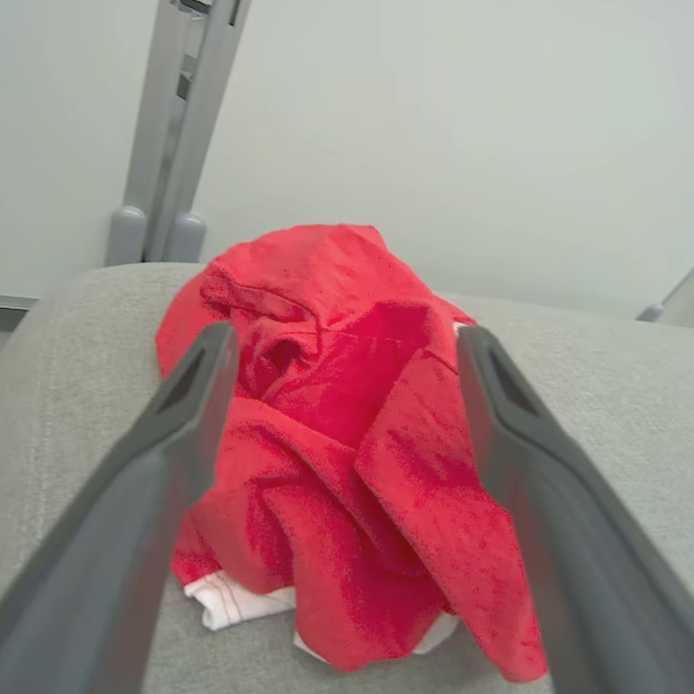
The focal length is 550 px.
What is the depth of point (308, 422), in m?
0.242
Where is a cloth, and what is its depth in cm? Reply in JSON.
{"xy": [350, 514], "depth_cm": 23.7}
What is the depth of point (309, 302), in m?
0.267
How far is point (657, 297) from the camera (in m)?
1.080
